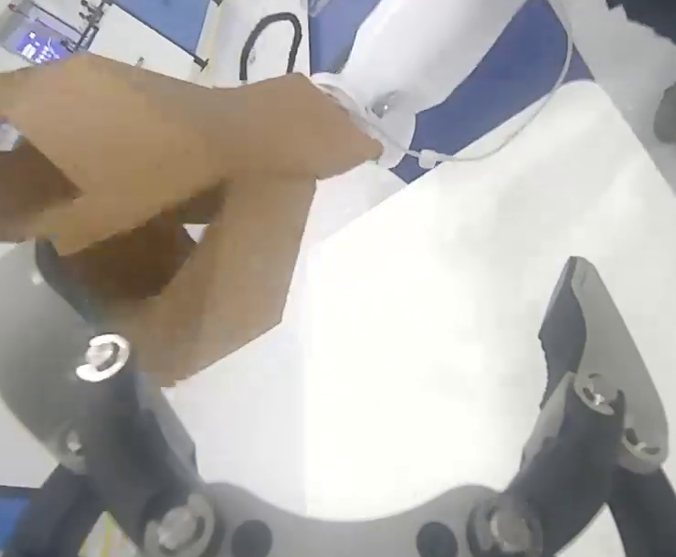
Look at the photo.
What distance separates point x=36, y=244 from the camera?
97 mm
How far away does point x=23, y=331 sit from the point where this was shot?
82 mm
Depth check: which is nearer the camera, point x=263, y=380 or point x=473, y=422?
Point x=473, y=422
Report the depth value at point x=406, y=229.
720 mm
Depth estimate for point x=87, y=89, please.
140 mm
